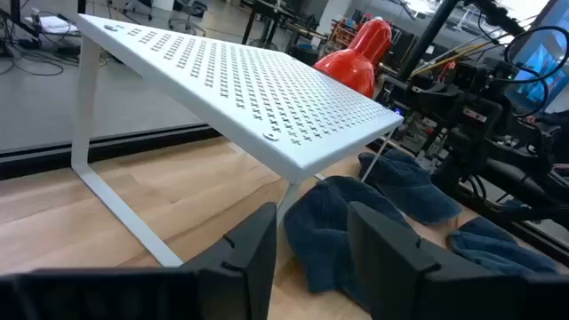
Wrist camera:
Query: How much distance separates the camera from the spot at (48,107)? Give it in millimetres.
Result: Somewhere near 1692 millimetres.
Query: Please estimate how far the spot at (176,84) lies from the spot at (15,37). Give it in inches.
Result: It comes to 115 inches.
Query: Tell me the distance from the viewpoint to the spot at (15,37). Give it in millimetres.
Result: 2149 millimetres from the camera.
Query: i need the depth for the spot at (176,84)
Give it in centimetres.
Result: Depth: 19 centimetres.
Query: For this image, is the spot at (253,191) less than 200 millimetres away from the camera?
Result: No
